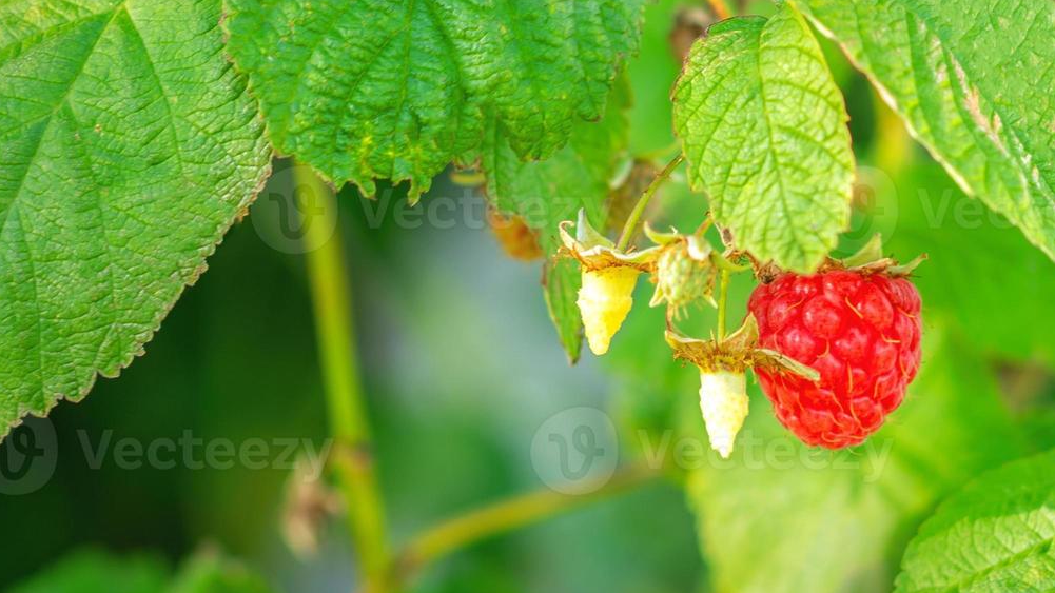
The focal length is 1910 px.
Which has the larger distance to the camera, the ripe red raspberry at [840, 350] or the berry stem at [350, 420]?
(A) the berry stem (B) the ripe red raspberry
-> A
Measure the width of the ripe red raspberry at [840, 350] from the image.
-> 0.019 meters
Give me the range from the camera to the raspberry calyx at [603, 280].
(A) 0.406 meters (B) 0.196 meters (C) 0.046 meters (D) 0.095 meters
-> B
how far is it the raspberry calyx at [603, 280] to the berry stem at [350, 420]
(A) 0.057 meters (B) 0.114 meters (C) 0.227 meters
-> B
